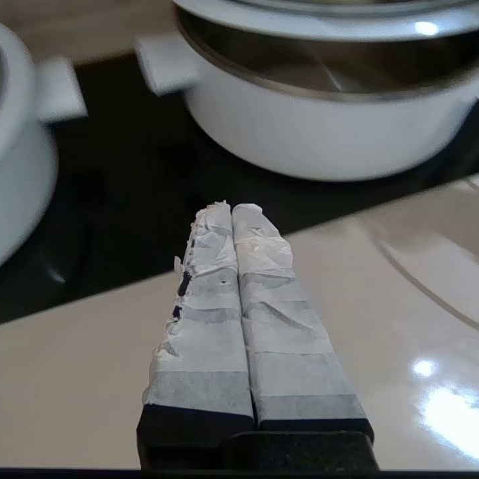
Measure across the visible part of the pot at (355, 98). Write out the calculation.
Real span ≈ 29.9 cm
Edges: (152, 89), (472, 104)
Span in the image = √((472 − 152)² + (104 − 89)²) = 320 px
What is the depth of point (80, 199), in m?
0.45
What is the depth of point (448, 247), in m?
0.40
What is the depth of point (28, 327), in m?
0.37
